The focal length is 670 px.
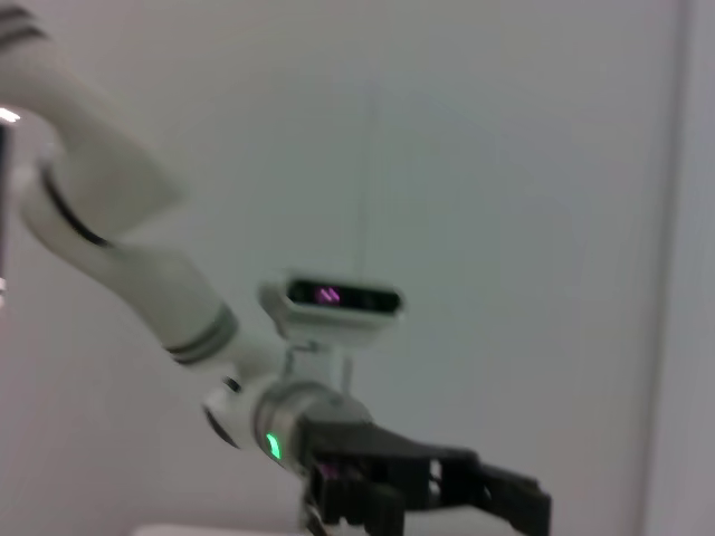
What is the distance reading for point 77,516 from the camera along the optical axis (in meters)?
0.746

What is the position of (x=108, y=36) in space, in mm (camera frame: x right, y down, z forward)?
(-266, -243, 709)

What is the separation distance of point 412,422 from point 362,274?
18.3 cm

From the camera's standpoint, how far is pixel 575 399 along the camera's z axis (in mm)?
796

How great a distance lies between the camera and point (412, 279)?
770 millimetres

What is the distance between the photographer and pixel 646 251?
2.605ft

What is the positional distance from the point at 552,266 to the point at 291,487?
0.393 meters

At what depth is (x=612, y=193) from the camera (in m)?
0.788

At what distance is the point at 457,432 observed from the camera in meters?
0.787

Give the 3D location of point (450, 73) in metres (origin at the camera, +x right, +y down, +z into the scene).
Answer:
(0.096, -0.220, 0.758)

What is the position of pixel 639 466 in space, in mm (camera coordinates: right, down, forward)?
(315, 225, 784)

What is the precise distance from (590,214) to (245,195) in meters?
0.395

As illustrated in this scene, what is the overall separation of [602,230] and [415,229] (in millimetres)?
220

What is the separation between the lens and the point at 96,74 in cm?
71.0

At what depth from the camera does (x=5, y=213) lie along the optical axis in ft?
2.325

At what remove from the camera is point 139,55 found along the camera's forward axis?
0.714 meters

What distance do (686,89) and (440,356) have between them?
1.325 ft

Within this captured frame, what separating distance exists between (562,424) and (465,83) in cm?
41.0
